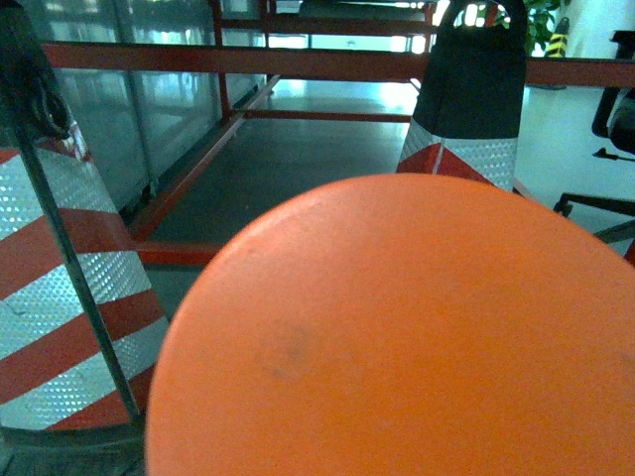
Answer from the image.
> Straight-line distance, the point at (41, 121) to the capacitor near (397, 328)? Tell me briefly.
19.6 inches
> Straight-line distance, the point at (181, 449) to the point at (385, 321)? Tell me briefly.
1.5 inches
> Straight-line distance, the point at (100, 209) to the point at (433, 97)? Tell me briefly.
17.5 inches
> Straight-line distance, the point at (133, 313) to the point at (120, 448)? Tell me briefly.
8.0 inches
